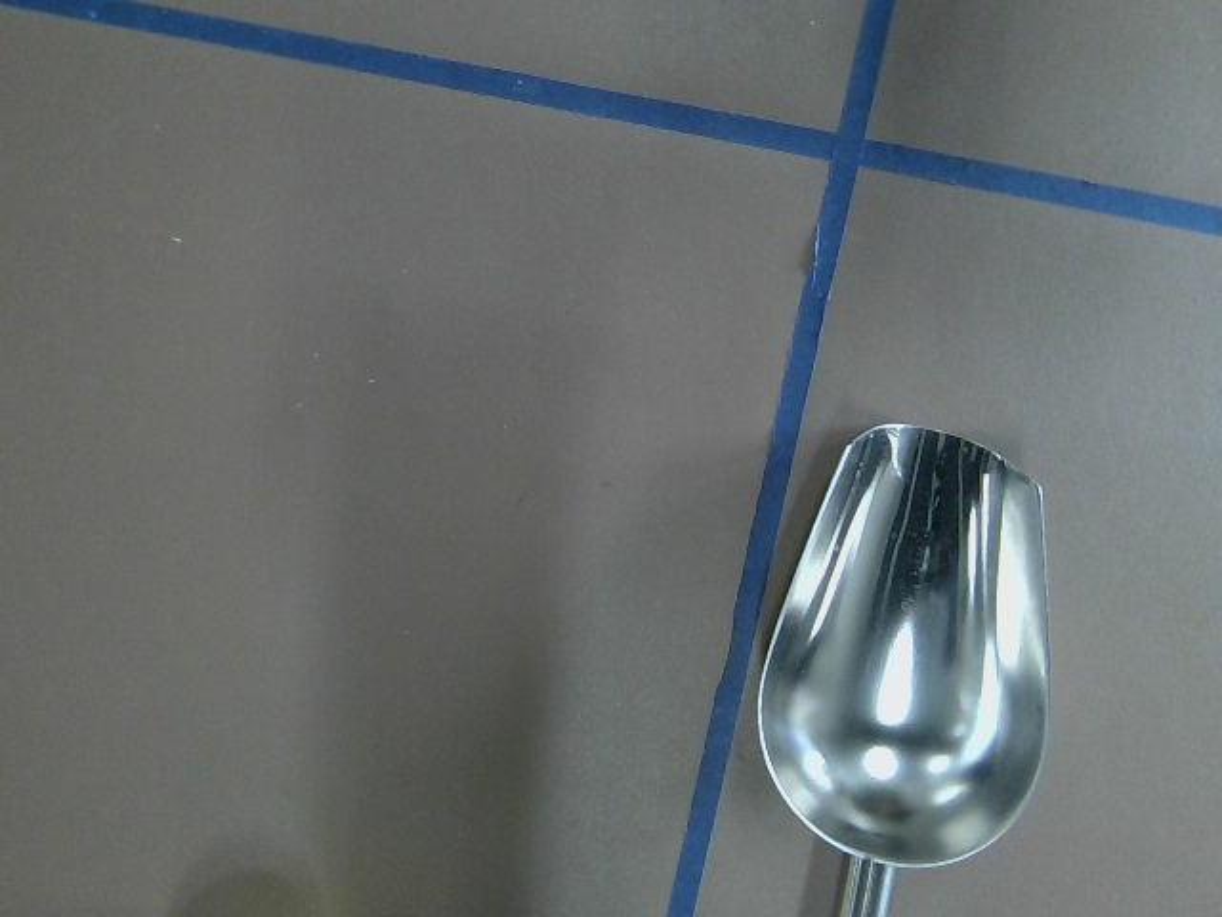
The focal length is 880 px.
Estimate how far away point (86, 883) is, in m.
0.357
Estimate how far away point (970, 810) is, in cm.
30.4
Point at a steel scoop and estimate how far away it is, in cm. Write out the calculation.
Location: (905, 669)
Endpoints: (903, 425), (903, 866)
Size in pixels = 866 - 425 = 441 px
Real size ≈ 15.4 cm
Depth = focal length · real size / size in pixels = 880 · 15.4 / 441 = 30.7 cm
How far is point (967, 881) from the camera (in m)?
0.341
